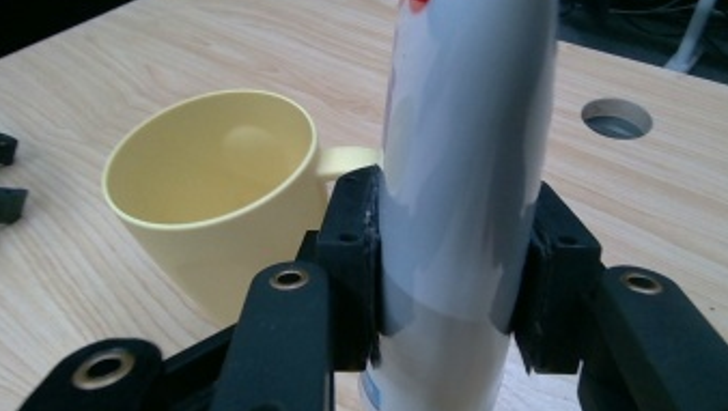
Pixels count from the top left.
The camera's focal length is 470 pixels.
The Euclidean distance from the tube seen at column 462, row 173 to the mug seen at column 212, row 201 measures 8.1 inches.
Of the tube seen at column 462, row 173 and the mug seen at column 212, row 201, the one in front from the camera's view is the tube.
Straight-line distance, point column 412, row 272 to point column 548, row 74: 1.4 inches.
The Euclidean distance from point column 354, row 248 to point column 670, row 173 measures 11.6 inches.
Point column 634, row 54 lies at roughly 59.0 inches from the camera.
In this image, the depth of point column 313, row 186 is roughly 7.6 inches.
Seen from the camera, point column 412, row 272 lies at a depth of 3.0 inches.
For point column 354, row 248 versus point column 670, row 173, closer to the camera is point column 354, row 248.
